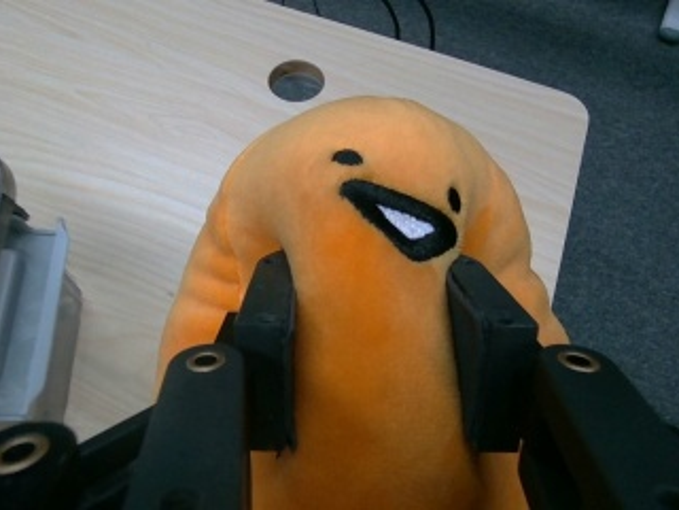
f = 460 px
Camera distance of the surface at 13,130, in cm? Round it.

37

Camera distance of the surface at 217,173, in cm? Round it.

36

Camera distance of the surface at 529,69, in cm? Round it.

133

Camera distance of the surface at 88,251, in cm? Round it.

33

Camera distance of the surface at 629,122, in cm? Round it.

126

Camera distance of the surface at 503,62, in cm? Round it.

133

